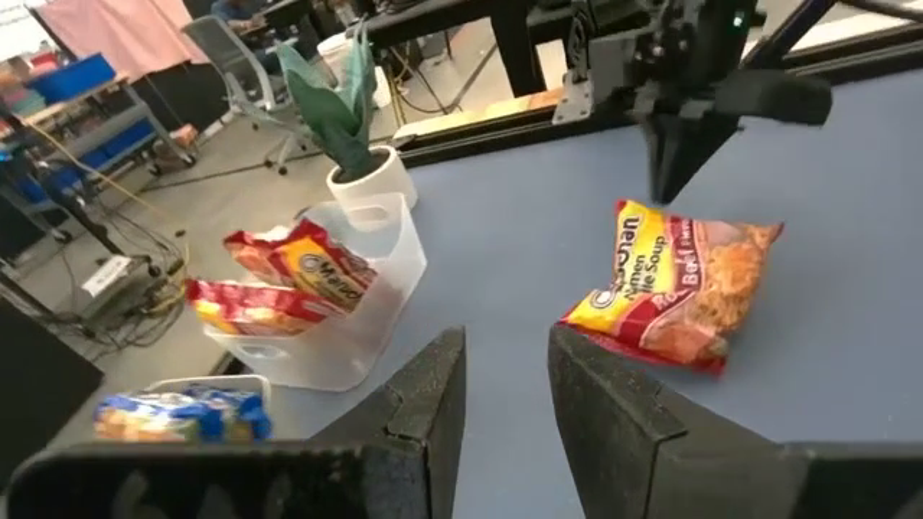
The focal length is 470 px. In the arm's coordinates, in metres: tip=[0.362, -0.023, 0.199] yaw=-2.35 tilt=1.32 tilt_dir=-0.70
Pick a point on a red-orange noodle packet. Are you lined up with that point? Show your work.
Red-orange noodle packet: at (678, 281)
Where the gripper would land if lowered straight down: below the image
Gap right in the image ~ 0.089 m
Gap up in the image ~ 0.162 m
Image right, in the arm's axes = (cos(yaw), sin(yaw)) = (cos(-2.35), sin(-2.35)) = (-0.703, -0.711)
Image up, in the arm's axes = (-sin(yaw), cos(yaw)) = (0.711, -0.703)
Move = gap right * image right + gap up * image up = 0.089 * (-0.703, -0.711) + 0.162 * (0.711, -0.703) = (0.053, -0.177) m
New position = tip + move = (0.362, -0.023) + (0.053, -0.177) = (0.415, -0.200) m
Distance to move = sqrt(0.053**2 + (-0.177)**2) = 0.185 m
Lined up (within 0.02 m)? 0.185 >= 0.02, so no
